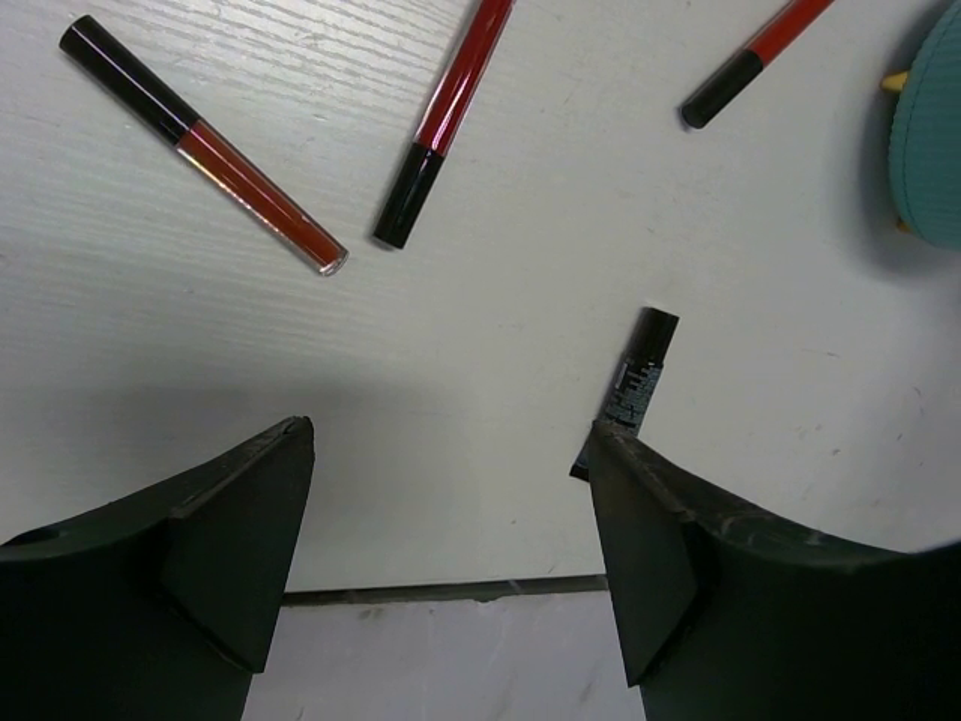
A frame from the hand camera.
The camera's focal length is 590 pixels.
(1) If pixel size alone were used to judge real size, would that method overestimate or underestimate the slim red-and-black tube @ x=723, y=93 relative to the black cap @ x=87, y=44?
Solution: underestimate
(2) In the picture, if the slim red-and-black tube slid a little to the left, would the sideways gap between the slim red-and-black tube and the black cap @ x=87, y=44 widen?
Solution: no
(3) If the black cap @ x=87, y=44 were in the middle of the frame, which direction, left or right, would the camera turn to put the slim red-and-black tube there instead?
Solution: right
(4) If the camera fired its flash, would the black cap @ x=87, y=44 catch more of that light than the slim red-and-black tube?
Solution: yes
